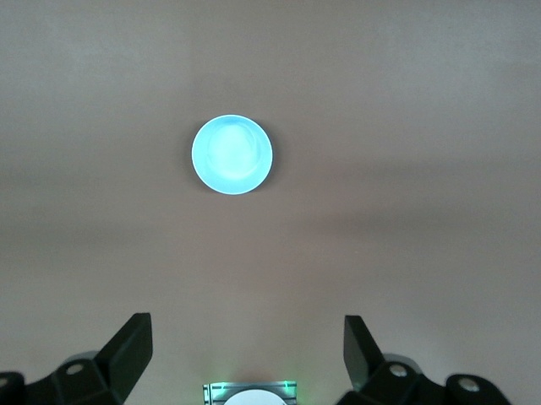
Along where the gripper points, the separation between its tips and the blue bowl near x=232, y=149 is 0.378 m.
With respect to the fingers, the blue bowl is located on the left.
Seen from the hand camera, aiming at the blue bowl calls for a shift up.
